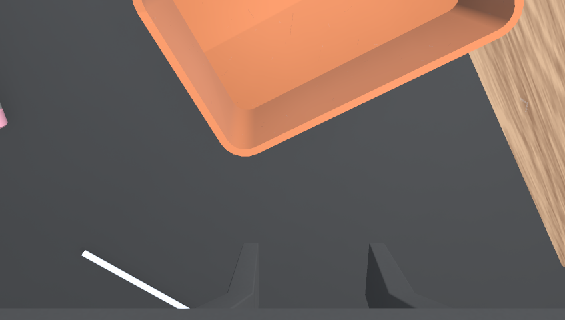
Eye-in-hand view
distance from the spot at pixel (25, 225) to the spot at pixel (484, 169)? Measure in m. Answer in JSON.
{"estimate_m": 0.283}

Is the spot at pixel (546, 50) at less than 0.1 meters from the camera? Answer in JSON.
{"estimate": false}

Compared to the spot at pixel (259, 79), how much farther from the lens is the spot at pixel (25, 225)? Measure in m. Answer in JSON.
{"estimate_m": 0.038}

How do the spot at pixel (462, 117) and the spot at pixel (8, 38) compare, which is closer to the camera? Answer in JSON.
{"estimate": "spot at pixel (8, 38)"}

